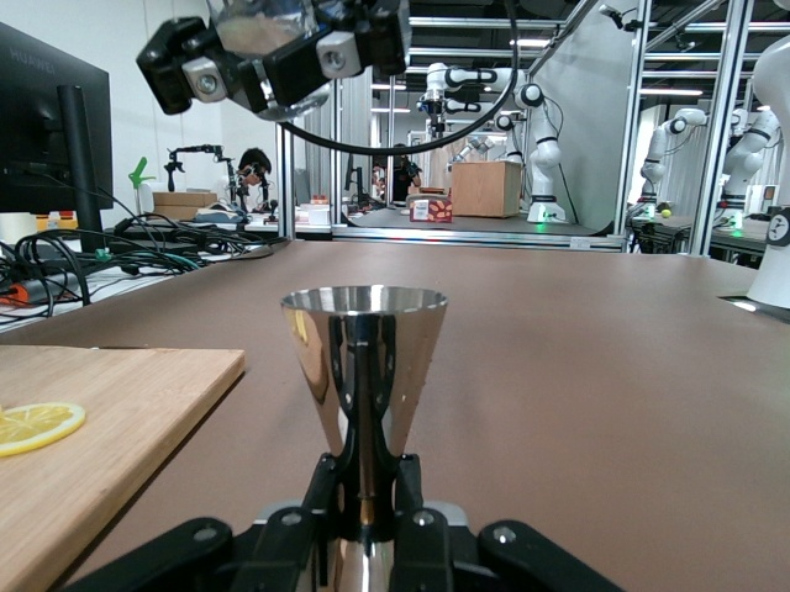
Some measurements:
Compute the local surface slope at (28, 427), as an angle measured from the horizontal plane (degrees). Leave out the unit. 0
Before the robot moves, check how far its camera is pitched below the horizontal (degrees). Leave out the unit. 12
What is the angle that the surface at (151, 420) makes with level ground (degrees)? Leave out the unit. 0
